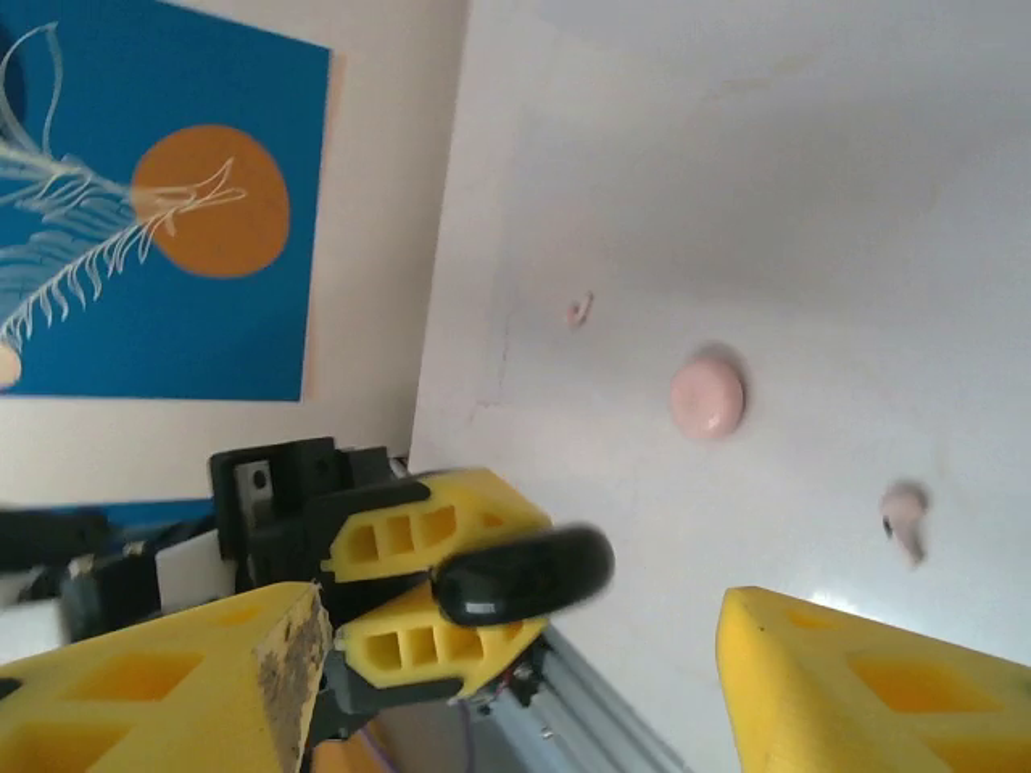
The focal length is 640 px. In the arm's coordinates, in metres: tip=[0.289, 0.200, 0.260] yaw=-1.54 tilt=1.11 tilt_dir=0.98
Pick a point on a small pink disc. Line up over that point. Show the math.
Small pink disc: pixel (706, 395)
Where the gripper would land: right of the image
Gap right in the image ≈ -0.171 m
Gap up in the image ≈ 0.052 m
Image right, in the arm's axes = (cos(yaw), sin(yaw)) = (cos(-1.54), sin(-1.54)) = (0.031, -1.000)
Image up, in the arm's axes = (-sin(yaw), cos(yaw)) = (1.000, 0.031)
Move = gap right · image right + gap up · image up = -0.171 · (0.031, -1.000) + 0.052 · (1.000, 0.031) = (0.047, 0.173) m
Goal = tip + move = (0.289, 0.200) + (0.047, 0.173) = (0.336, 0.373) m
Length of the move = √(0.047² + 0.173²) = 0.179 m
Lined up already (within 0.02 m)? 0.179 ≥ 0.02, so no
